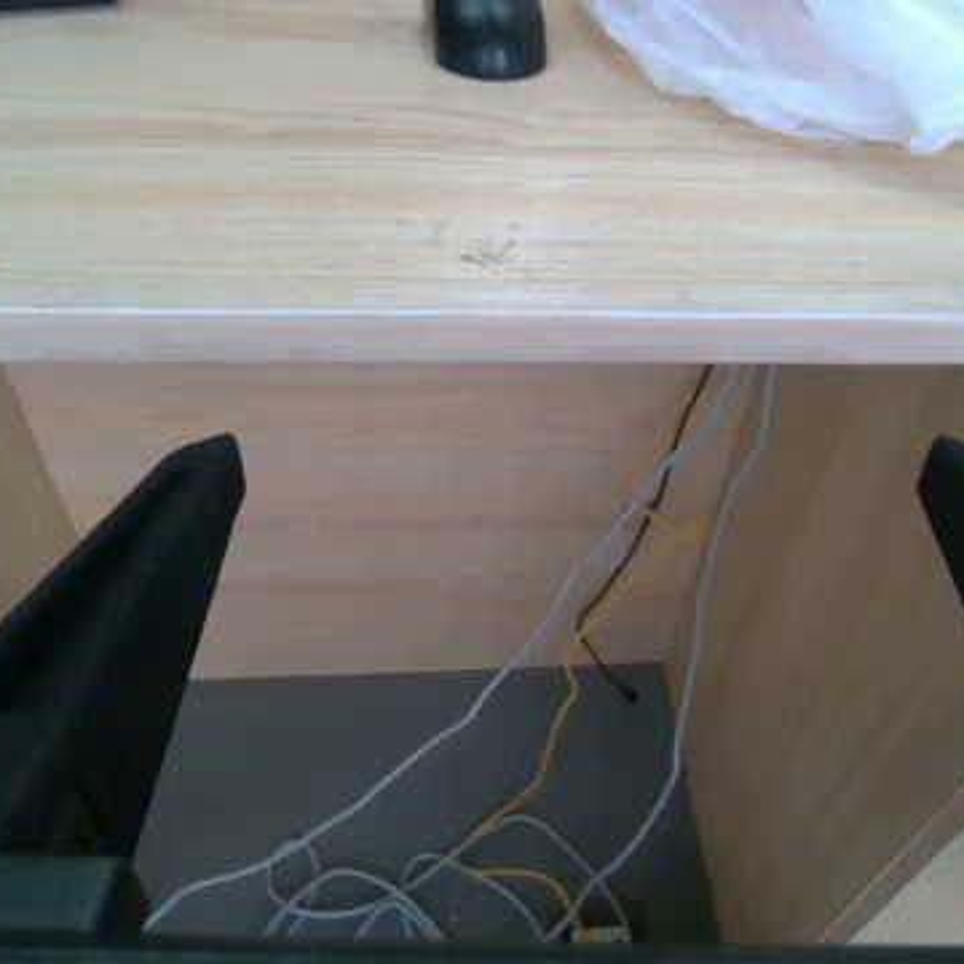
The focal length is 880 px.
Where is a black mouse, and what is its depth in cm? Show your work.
Pixel: (480, 44)
Opposite edges: (435, 40), (544, 40)
Size in the image = 544 − 435 = 109 px
Actual size ≈ 4.8 cm
Distance = focal length × actual size / size in the image = 880 × 4.8 / 109 = 38.8 cm
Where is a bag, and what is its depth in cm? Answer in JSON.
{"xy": [919, 76], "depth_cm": 31.5}
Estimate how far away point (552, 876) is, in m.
1.071
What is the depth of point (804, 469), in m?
0.782
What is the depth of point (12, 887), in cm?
6.4
